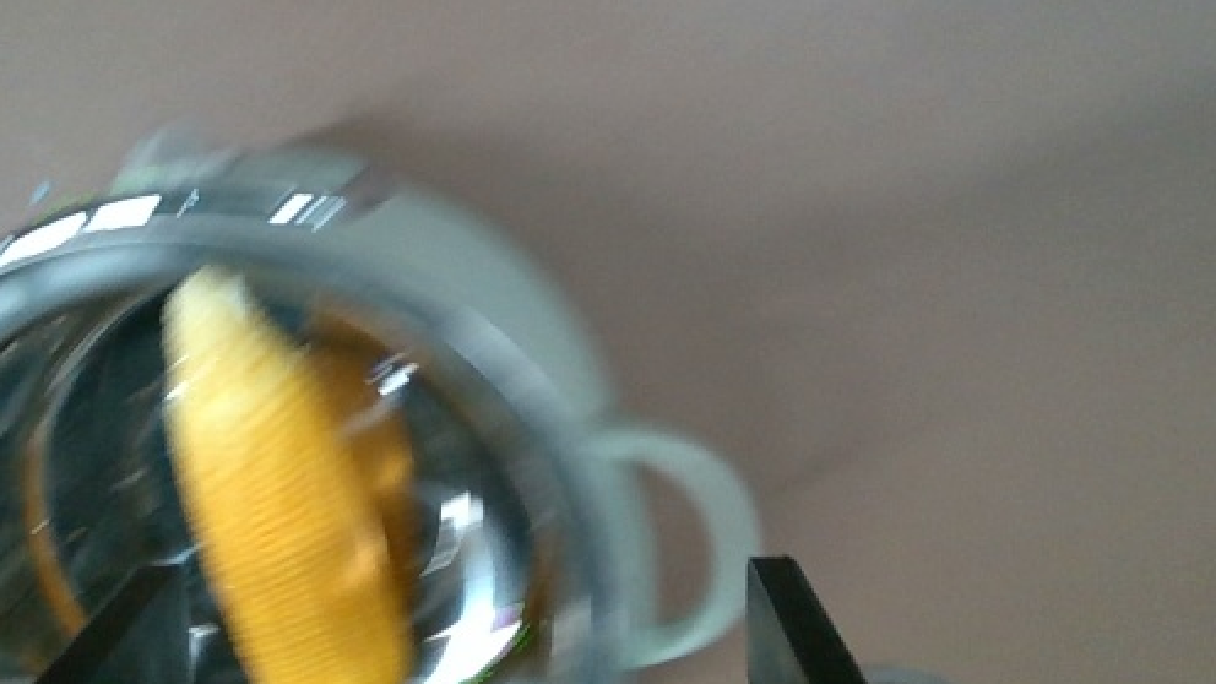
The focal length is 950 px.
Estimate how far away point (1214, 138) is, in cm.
36.4
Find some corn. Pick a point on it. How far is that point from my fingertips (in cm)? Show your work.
Where the fingertips would meet: pixel (473, 574), depth ≈ 16.4 cm
Corn: pixel (280, 508), depth ≈ 27.3 cm
Forward = object depth - fingertip depth = 27.3 - 16.4 = 10.9 cm
Right of the fingertips ≈ -6.3 cm
Down from the fingertips ≈ 2.1 cm
Total distance = sqrt(forward^2 + right^2 + down^2) = sqrt(10.9^2 + (-6.3)^2 + 2.1^2) = 12.8 cm
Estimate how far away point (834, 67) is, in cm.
36.6
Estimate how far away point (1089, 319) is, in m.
0.377
